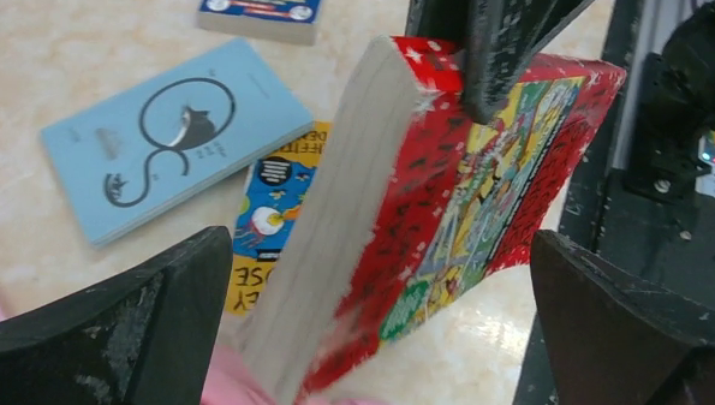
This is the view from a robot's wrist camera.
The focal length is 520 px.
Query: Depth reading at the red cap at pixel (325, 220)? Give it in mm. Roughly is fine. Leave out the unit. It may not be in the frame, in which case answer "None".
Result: None
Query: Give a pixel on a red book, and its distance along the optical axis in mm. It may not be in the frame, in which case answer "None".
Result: (447, 201), 178 mm
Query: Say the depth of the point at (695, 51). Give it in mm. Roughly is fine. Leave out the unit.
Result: 436
